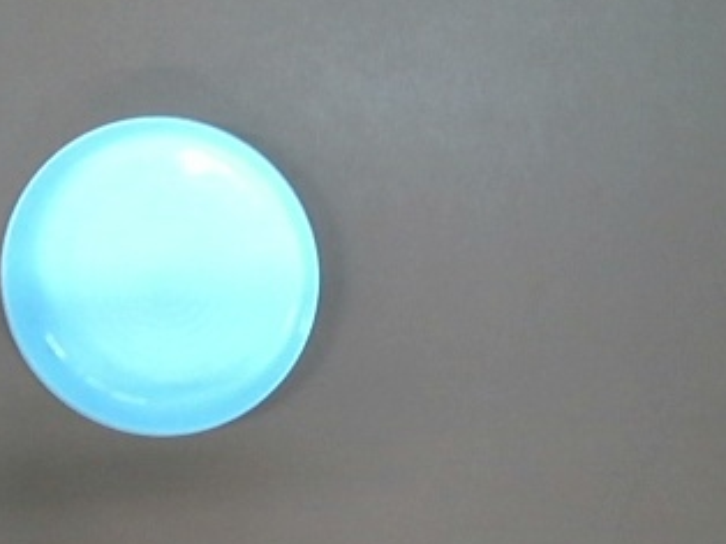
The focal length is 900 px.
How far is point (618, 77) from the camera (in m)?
0.513
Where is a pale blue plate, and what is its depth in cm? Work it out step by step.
Pixel: (158, 251)
Edge pixels: (1, 276), (317, 276)
Span in the image = 317 − 1 = 316 px
Actual span ≈ 18.5 cm
Distance = focal length × actual span / span in the image = 900 × 18.5 / 316 = 52.7 cm
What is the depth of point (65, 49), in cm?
50.5
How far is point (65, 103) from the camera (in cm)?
51.2
